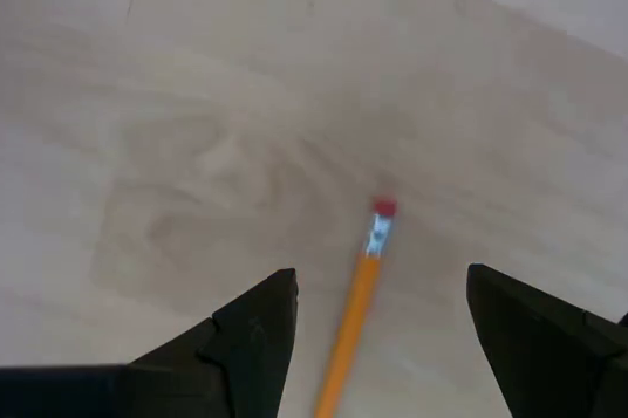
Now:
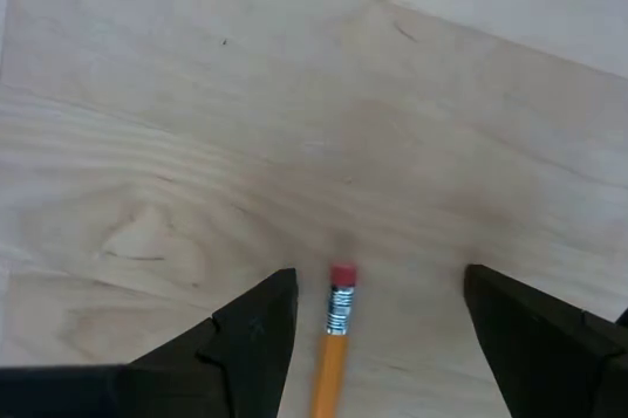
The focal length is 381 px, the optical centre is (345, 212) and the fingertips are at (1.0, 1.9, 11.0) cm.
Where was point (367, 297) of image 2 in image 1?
[402, 228]
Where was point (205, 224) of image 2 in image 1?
[275, 153]
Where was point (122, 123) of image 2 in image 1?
[219, 65]
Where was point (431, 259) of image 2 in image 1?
[458, 203]
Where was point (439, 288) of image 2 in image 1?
[462, 229]
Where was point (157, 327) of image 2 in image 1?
[227, 235]
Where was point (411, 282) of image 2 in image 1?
[439, 221]
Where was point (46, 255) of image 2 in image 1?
[143, 167]
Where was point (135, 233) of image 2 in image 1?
[217, 155]
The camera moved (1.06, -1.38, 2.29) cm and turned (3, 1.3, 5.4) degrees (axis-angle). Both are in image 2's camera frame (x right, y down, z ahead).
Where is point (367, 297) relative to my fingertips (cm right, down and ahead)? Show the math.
Match in image 1: (402, 228)
Lens distortion: small
With the camera's turn undone = (402, 228) rotated by (-3, -1.3, -5.4) degrees = (396, 243)
Parallax in y = 243 - 297 = -54 px
Pixels from centre = 243 - 212 = 31 px
Depth = (focal length * move down - pixels from centre * move ahead) / parallax = (381 * (-1.38) - 31 * 2.29) / (-54) = (-525.78 - 70.99) / (-54) = -596.77 / (-54) = 11.1 cm
Right of the camera = (x - centre x) * depth / focal length = (367 - 345) * 11.1 / 381 = 0.6 cm
Down from the camera = (y - centre y) * depth / focal length = (297 - 212) * 11.1 / 381 = 2.5 cm
Offset = (right, down, depth) - fingertips = (0.6, 2.5, 11.1) - (1.0, 1.9, 11.0) = (-0.4, 0.6, 0.1) cm
Between the fingers? yes
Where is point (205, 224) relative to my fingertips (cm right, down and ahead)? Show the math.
Match in image 1: (275, 153)
Lens distortion: small
With the camera's turn undone = (275, 153) rotated by (-3, -1.3, -5.4) degrees = (262, 180)
Parallax in x = 262 - 205 = 57 px
Pixels from centre = 262 - 345 = -83 px
Depth = (focal length * move right - pixels from centre * move ahead) / parallax = (381 * 1.06 - (-83) * 2.29) / 57 = (403.86 - (-190.07)) / 57 = 593.93 / 57 = 10.4 cm
Right of the camera = (x - centre x) * depth / focal length = (205 - 345) * 10.4 / 381 = -3.8 cm
Down from the camera = (y - centre y) * depth / focal length = (224 - 212) * 10.4 / 381 = 0.3 cm
Offset = (right, down, depth) - fingertips = (-3.8, 0.3, 10.4) - (1.0, 1.9, 11.0) = (-4.8, -1.6, -0.6) cm
Between the fingers? maybe
